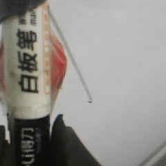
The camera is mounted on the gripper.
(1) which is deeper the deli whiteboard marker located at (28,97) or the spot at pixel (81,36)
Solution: The spot at pixel (81,36) is farther.
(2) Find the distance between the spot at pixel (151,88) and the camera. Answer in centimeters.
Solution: I'd say 44.3 cm.
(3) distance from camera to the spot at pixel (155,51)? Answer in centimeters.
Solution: I'd say 42.7 cm.
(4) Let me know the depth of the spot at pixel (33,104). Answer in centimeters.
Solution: Roughly 10.9 cm.
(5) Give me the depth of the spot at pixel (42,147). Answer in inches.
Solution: The depth is 4.4 in.
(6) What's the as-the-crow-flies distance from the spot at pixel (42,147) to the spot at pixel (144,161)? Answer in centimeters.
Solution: ~38.5 cm
